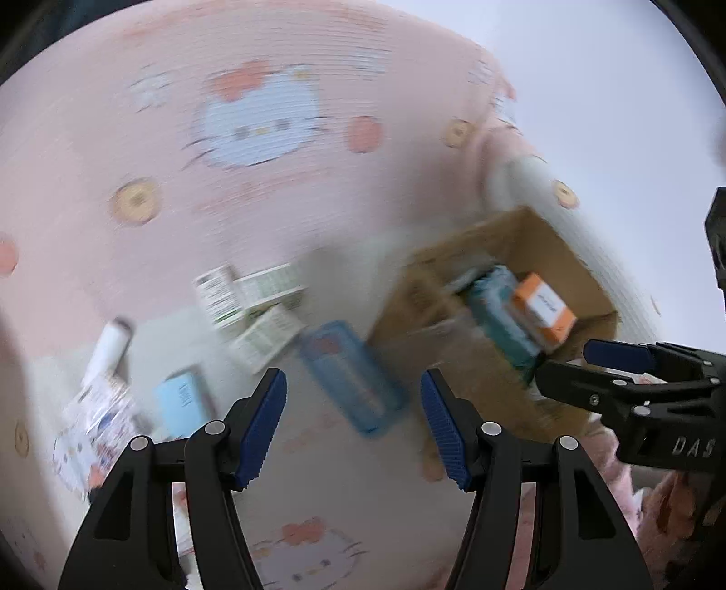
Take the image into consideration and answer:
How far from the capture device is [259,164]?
32.8 centimetres

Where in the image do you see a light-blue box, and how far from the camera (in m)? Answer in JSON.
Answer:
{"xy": [182, 404], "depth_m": 0.269}

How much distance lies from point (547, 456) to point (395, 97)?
490 millimetres

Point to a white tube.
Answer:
[109, 350]

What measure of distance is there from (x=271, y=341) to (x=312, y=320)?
0.286ft

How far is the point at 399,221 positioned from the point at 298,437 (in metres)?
0.43

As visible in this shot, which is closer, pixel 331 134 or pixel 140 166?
pixel 140 166

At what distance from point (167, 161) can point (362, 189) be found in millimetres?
315

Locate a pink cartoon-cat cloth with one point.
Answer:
[136,136]

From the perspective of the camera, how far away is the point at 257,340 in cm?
32.2

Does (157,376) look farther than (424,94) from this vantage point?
No

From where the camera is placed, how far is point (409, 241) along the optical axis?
0.53m

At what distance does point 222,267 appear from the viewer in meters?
0.35

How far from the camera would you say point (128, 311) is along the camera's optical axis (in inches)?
12.48

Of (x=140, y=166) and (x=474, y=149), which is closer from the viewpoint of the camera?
(x=140, y=166)

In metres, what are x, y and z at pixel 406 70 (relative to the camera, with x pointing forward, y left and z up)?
(0.337, -0.078, 0.383)

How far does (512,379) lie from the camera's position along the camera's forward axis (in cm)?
19.5

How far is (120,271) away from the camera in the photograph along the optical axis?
28.5cm

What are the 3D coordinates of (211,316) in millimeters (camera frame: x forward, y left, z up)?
(320, 187, -16)

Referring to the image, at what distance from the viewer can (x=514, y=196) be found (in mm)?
431
